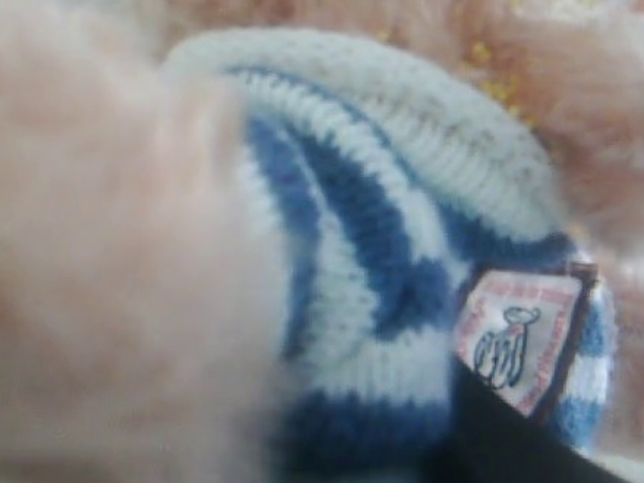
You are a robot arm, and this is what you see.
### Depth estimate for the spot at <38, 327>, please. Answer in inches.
2.6 in

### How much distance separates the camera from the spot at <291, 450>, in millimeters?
75 mm

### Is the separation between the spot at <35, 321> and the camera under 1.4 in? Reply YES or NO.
NO

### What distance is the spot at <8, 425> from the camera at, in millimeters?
65 mm

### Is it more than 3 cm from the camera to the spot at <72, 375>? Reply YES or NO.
YES

